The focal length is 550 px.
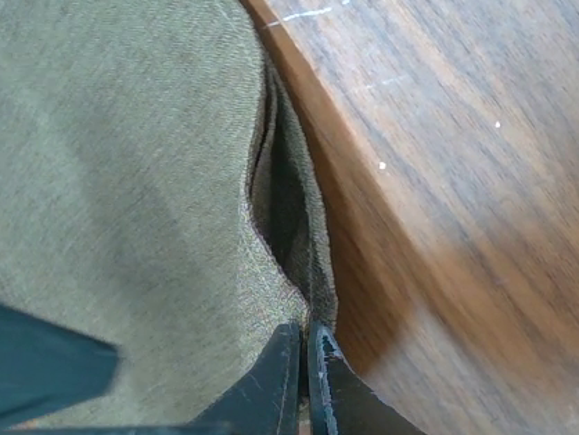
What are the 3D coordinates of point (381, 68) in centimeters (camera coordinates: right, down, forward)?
(2.9, -4.6, 17.3)

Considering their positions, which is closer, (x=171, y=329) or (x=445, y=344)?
(x=445, y=344)

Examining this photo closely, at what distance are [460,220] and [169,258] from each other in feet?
0.415

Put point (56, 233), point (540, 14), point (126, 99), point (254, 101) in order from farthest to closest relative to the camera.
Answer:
point (56, 233)
point (126, 99)
point (254, 101)
point (540, 14)

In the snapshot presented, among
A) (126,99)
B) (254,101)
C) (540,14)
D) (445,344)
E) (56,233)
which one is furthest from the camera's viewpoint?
(56,233)

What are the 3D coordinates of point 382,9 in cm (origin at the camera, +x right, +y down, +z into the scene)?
(2.8, -6.3, 17.0)

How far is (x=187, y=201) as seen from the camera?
8.88 inches

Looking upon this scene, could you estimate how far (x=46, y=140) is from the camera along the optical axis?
0.275 metres

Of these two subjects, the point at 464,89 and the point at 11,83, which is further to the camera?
the point at 11,83

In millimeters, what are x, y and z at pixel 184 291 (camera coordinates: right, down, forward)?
(-45, 32, 234)

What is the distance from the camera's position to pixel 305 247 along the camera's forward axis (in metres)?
0.186

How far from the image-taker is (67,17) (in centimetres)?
25.3

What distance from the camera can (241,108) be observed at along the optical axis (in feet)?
0.670

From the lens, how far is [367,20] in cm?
17.3

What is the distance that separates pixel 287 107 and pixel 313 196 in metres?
0.032

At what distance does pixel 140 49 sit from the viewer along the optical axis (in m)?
0.229

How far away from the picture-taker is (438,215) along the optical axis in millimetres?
168

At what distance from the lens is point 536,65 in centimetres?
14.7

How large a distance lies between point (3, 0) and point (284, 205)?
190 millimetres

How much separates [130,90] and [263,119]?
7.4 centimetres

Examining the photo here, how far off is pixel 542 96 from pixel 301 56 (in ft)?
0.260

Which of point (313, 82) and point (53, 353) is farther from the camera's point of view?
point (313, 82)

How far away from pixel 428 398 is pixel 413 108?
3.74 inches
